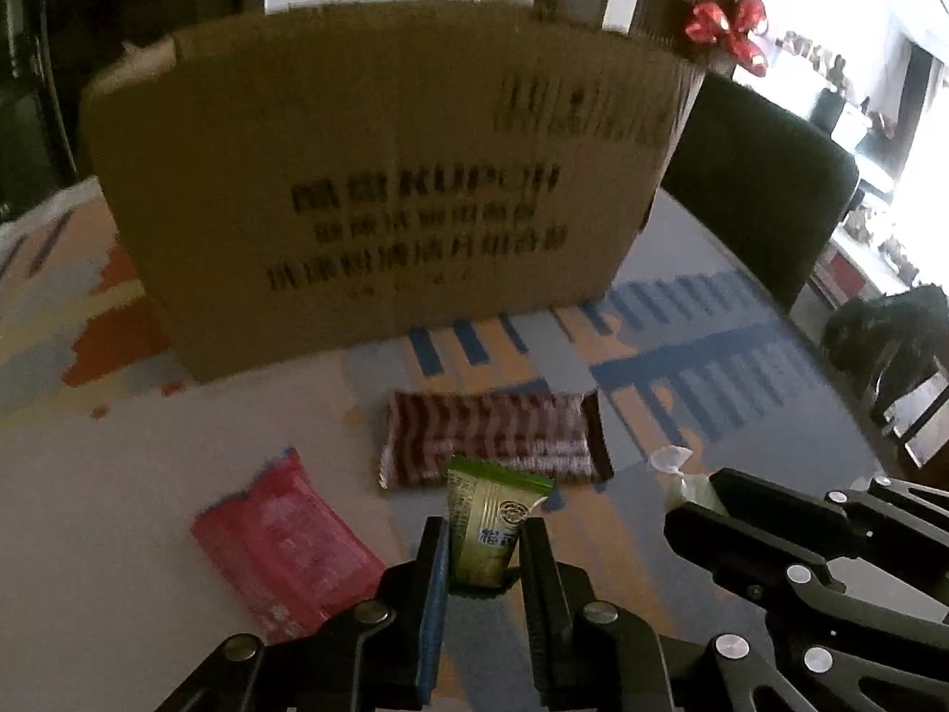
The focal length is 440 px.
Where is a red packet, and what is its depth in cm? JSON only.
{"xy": [290, 557], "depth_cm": 13.6}
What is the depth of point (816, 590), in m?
0.08
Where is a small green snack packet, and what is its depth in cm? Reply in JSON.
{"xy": [491, 500], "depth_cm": 12.3}
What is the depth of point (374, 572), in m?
0.14
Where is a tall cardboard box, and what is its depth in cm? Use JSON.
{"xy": [326, 177], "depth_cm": 12.3}
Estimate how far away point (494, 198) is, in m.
0.16
